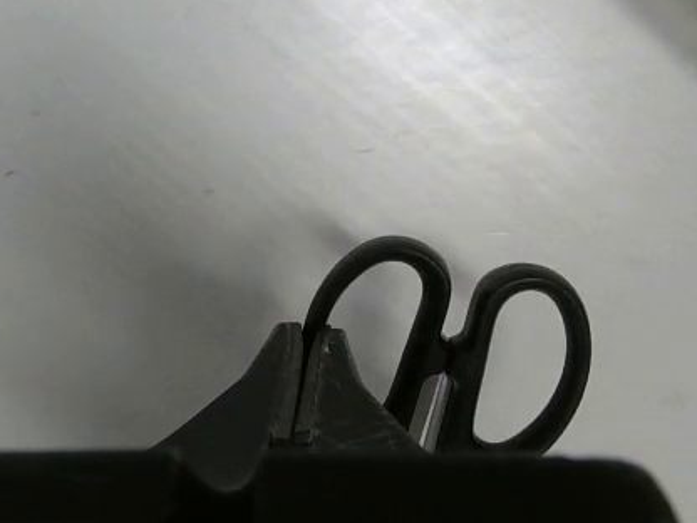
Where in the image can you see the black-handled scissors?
(486,346)

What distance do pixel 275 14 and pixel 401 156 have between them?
5.1cm

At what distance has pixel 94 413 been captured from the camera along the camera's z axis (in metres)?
0.196

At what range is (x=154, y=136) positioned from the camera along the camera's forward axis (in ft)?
0.589

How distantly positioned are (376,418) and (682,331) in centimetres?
15.1

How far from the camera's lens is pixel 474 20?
0.179 metres

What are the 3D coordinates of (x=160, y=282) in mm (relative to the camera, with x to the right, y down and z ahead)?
(-54, 6, 189)

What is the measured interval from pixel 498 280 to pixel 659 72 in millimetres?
79

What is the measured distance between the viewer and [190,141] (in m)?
0.181

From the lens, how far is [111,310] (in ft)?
0.622

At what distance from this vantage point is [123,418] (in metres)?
0.197

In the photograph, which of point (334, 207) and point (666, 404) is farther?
point (666, 404)

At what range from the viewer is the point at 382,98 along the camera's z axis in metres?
0.182

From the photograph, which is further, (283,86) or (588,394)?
(588,394)

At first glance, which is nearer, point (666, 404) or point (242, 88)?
point (242, 88)

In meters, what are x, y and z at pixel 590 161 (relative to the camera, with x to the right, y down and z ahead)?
(0.069, -0.029, 0.190)

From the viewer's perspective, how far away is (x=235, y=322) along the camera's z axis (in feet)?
0.633

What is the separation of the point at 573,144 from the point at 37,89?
5.86 inches
